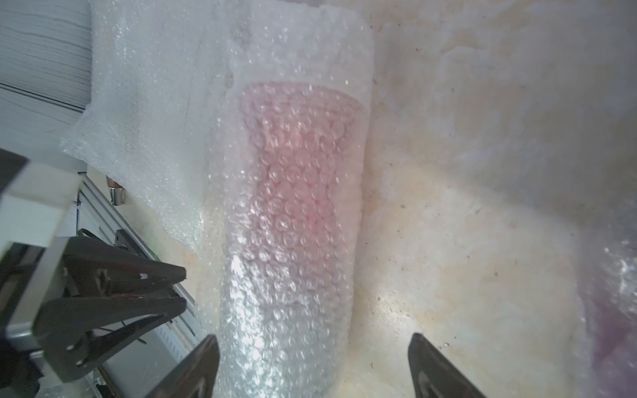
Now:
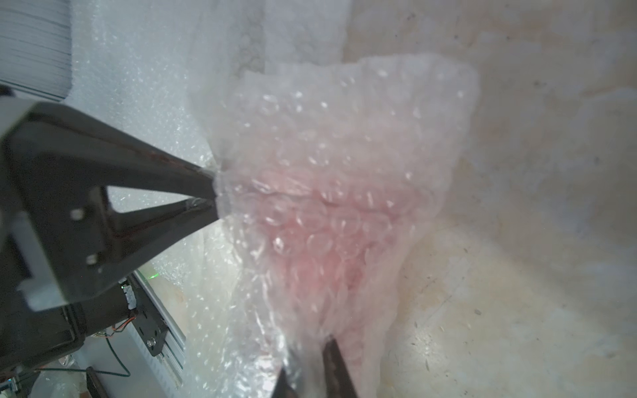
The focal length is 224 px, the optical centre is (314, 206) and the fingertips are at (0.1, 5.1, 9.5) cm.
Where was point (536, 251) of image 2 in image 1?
[430, 154]
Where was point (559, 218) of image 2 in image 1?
[439, 129]
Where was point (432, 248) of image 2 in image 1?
[371, 168]
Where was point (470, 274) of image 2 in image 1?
[395, 180]
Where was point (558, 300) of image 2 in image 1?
[446, 184]
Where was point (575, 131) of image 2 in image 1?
[440, 74]
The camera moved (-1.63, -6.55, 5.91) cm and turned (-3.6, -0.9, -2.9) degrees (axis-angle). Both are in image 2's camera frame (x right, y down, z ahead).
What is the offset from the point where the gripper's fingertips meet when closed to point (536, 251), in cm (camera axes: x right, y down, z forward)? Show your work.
In image 1: (430, 154)
Lens distortion: small
Without the rotation = (430, 154) rotated by (3.6, 0.9, 2.9) degrees = (439, 145)
Parallax in y = 145 - 251 = -106 px
Pixels from centre = 145 - 206 = -61 px
Depth = (focal length * move down - pixels from centre * move ahead) / parallax = (224 * (-6.55) - (-61) * 5.91) / (-106) = (-1467.2 - (-360.51)) / (-106) = -1106.69 / (-106) = 10.4 cm
Right of the camera = (x - centre x) * depth / focal length = (536 - 314) * 10.4 / 224 = 10.3 cm
Down from the camera = (y - centre y) * depth / focal length = (251 - 206) * 10.4 / 224 = 2.1 cm
From the fingertips = (right, down, depth) - fingertips = (10.3, 2.1, 10.4) - (0.1, 5.1, 9.5) = (10.2, -3.0, 0.9) cm
Between the fingers? no
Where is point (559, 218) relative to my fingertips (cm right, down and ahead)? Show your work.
In image 1: (439, 129)
Lens distortion: small
Without the rotation = (439, 129) rotated by (3.6, 0.9, 2.9) degrees = (451, 119)
Parallax in x = 451 - 559 = -108 px
Pixels from centre = 451 - 314 = 137 px
Depth = (focal length * move right - pixels from centre * move ahead) / parallax = (224 * (-1.63) - 137 * 5.91) / (-108) = (-365.12 - 809.67) / (-108) = -1174.79 / (-108) = 10.9 cm
Right of the camera = (x - centre x) * depth / focal length = (559 - 314) * 10.9 / 224 = 11.9 cm
Down from the camera = (y - centre y) * depth / focal length = (218 - 206) * 10.9 / 224 = 0.6 cm
From the fingertips = (right, down, depth) - fingertips = (11.9, 0.6, 10.9) - (0.1, 5.1, 9.5) = (11.8, -4.5, 1.4) cm
Between the fingers? no
